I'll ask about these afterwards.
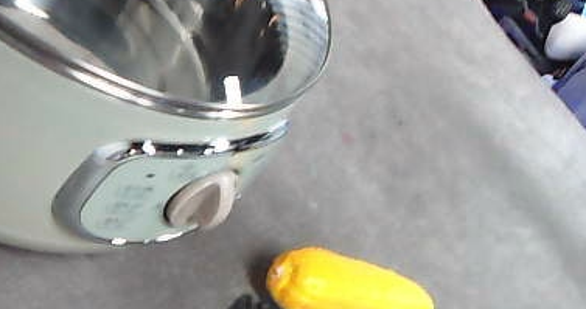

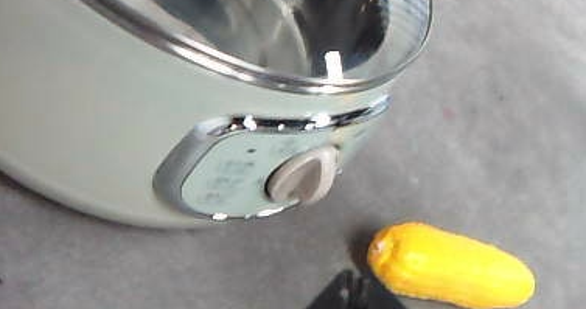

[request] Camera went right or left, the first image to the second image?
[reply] left
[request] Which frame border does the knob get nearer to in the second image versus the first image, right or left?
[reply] right
